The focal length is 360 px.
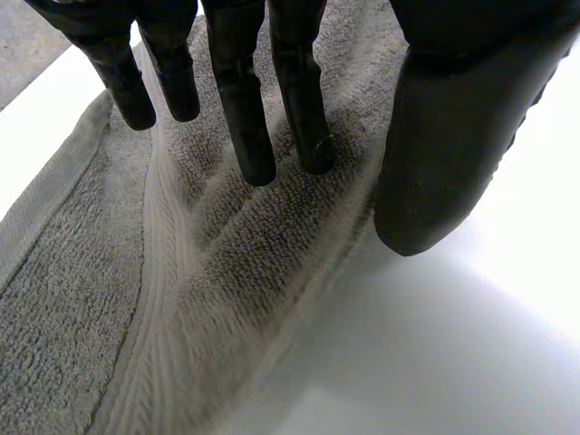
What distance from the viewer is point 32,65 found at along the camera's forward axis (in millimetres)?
539

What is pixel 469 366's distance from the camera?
151 millimetres

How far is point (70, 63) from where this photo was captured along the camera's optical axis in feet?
1.680

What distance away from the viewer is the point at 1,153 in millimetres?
430

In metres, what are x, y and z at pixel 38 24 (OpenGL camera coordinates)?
(-0.377, 0.294, -0.527)

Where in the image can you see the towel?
[209, 273]

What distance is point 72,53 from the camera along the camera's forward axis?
0.537 m

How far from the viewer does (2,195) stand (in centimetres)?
36.4

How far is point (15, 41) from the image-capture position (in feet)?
1.698

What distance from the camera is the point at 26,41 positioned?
0.525m
